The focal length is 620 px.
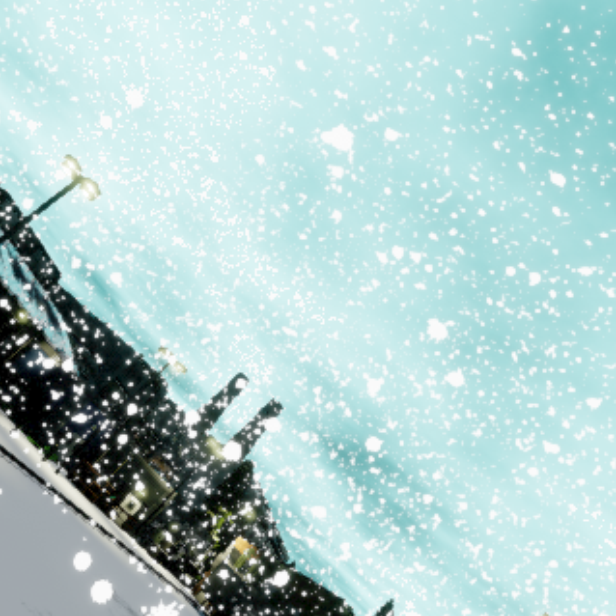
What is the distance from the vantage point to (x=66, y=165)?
2593cm

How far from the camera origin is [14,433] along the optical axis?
9.59m

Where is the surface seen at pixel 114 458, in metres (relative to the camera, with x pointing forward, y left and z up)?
(53.23, 17.22, -13.01)

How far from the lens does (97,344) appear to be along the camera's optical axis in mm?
50204

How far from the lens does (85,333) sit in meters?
50.9

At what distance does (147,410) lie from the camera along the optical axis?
54.2m

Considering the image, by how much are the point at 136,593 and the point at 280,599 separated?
1719 inches

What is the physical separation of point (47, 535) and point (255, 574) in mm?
53021

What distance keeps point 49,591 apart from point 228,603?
42576 millimetres

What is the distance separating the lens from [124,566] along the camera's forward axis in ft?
101

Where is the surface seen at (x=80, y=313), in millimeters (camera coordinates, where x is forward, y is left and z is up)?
(52002, 20166, -414)

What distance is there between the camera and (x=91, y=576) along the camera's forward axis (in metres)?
19.9

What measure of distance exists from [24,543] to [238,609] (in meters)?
45.3

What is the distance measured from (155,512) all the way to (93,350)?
46.2 feet

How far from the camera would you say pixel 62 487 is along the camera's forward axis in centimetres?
3282

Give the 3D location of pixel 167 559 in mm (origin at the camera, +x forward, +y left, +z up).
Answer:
(54132, 12683, -21642)

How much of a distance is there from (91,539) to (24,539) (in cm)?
1377

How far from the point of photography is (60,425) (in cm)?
4695
